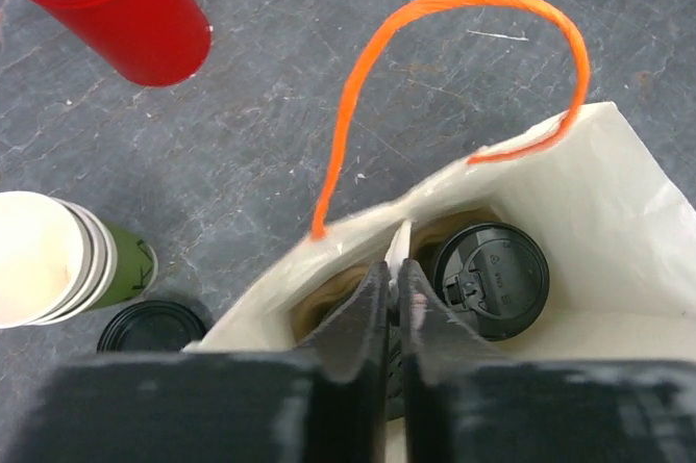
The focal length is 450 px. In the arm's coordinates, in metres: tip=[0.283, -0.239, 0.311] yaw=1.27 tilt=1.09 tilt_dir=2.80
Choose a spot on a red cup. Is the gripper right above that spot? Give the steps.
Red cup: pixel (131, 10)
Spot straight below the gripper: (378, 295)
Gap right in the image: about -0.195 m
Gap up in the image: about 0.218 m
Image right, in the arm's axes = (cos(yaw), sin(yaw)) = (cos(1.27), sin(1.27)) = (0.296, 0.955)
Image up, in the arm's axes = (-sin(yaw), cos(yaw)) = (-0.955, 0.296)
Move = gap right * image right + gap up * image up = -0.195 * (0.296, 0.955) + 0.218 * (-0.955, 0.296) = (-0.266, -0.122) m
Goal = tip + move = (0.283, -0.239) + (-0.266, -0.122) = (0.017, -0.361) m
Length of the move = sqrt((-0.266)^2 + (-0.122)^2) = 0.293 m
Lined up (within 0.02 m)? 0.293 >= 0.02, so no
